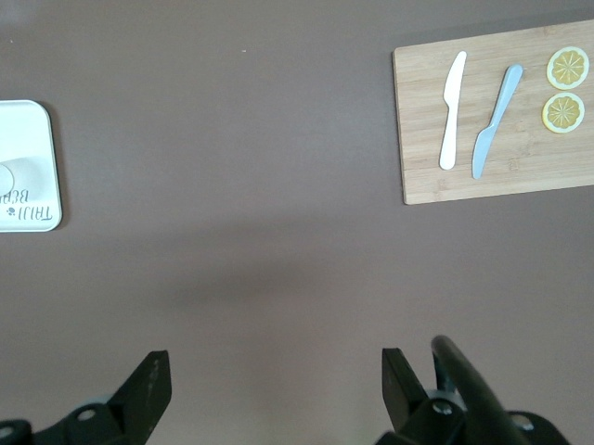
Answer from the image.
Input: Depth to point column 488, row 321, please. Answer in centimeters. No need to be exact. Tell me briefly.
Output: The distance from the camera to point column 488, row 321 is 60 cm.
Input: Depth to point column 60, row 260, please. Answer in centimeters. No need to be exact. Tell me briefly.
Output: The distance from the camera to point column 60, row 260 is 64 cm.
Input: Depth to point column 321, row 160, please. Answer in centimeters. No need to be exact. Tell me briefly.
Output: The distance from the camera to point column 321, row 160 is 58 cm.
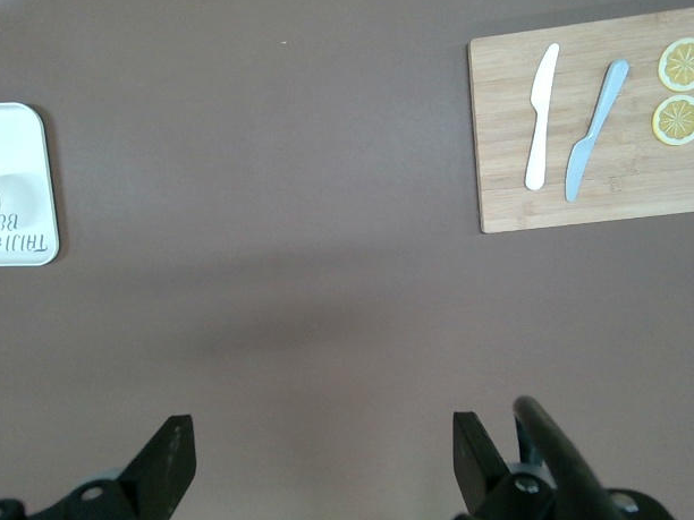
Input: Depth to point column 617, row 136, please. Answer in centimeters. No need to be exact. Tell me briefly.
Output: The distance from the camera to point column 617, row 136 is 53 cm.
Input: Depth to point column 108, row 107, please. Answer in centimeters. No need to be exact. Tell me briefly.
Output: The distance from the camera to point column 108, row 107 is 59 cm.
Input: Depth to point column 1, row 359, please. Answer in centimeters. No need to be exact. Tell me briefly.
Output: The distance from the camera to point column 1, row 359 is 66 cm.
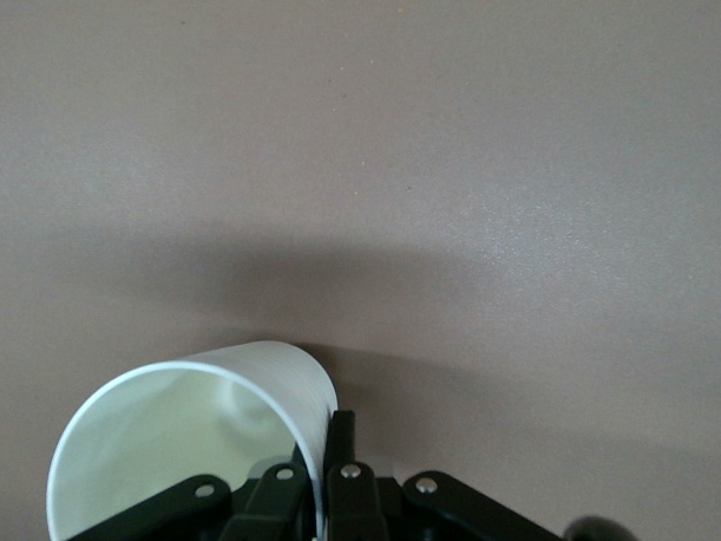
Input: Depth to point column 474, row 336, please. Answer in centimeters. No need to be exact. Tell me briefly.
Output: The distance from the camera to point column 474, row 336 is 19 cm.
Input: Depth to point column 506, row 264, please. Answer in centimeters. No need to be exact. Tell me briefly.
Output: The distance from the camera to point column 506, row 264 is 19 cm.
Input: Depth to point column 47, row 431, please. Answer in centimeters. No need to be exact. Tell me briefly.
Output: The distance from the camera to point column 47, row 431 is 22 cm.
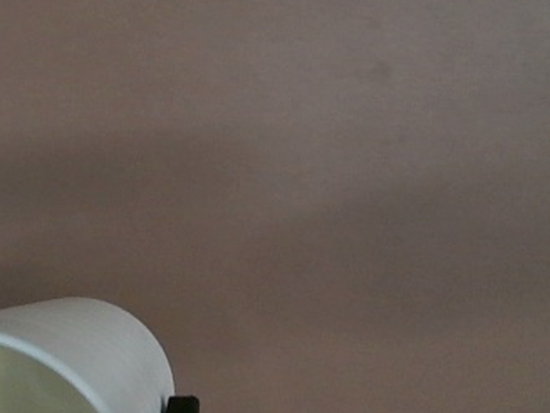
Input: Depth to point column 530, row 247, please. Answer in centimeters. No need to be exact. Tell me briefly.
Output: The distance from the camera to point column 530, row 247 is 34 cm.
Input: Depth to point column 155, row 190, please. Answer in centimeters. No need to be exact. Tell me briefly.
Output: The distance from the camera to point column 155, row 190 is 32 cm.
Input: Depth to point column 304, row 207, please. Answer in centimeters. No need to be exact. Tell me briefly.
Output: The distance from the camera to point column 304, row 207 is 32 cm.
